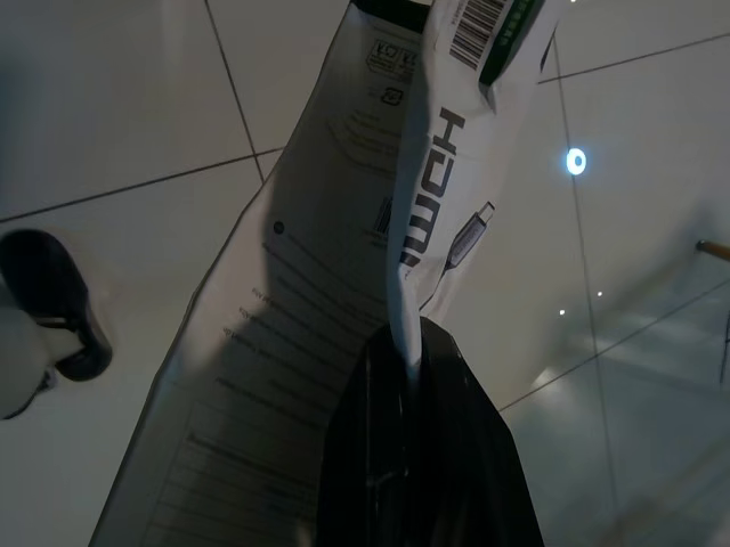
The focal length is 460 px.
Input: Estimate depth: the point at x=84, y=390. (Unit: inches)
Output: Roughly 22.9 inches.
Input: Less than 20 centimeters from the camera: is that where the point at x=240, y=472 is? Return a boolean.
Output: True
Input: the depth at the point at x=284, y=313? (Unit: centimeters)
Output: About 11.0 centimeters from the camera.
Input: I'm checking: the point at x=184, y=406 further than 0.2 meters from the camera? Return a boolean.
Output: False
